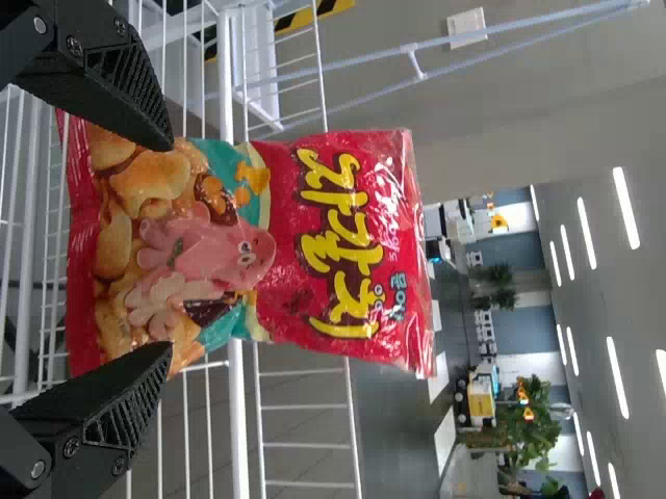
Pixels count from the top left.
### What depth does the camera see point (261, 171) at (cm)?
25.1 cm

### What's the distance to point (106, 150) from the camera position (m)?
0.225 m

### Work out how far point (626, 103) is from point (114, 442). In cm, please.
155.3 cm

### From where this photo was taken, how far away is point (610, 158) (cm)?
167.0 cm

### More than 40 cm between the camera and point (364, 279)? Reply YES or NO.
NO

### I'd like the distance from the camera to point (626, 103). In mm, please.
1234 mm

